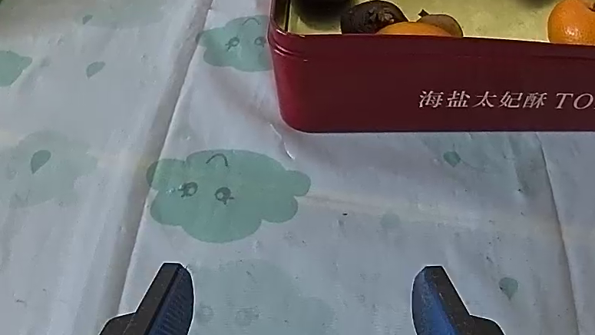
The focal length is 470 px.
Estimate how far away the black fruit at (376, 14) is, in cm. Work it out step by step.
Real size ≈ 2.9 cm
Opposite edges: (341, 28), (397, 6)
Size in pixels = √((397 - 341)² + (28 - 6)²) = 60 px
Depth = focal length · real size / size in pixels = 470 · 2.9 / 60 = 22.7 cm
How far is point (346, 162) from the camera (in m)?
0.195
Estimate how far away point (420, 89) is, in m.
0.182
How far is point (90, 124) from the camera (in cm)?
21.9
